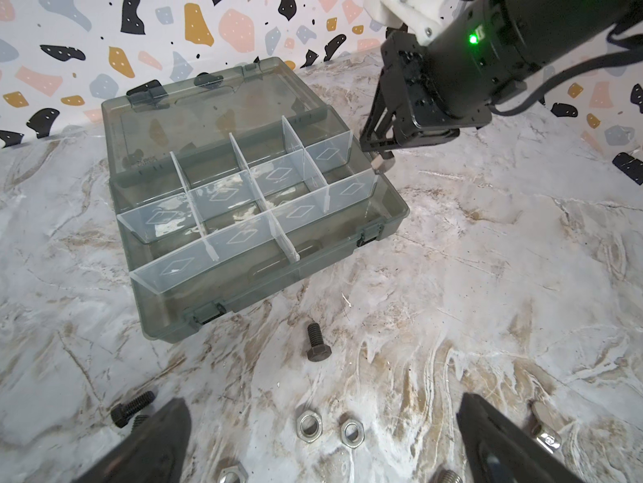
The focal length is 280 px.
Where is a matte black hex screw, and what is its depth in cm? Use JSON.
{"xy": [315, 341], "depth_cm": 28.3}
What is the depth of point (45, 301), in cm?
30.0
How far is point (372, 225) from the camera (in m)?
0.31
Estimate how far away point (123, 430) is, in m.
0.25
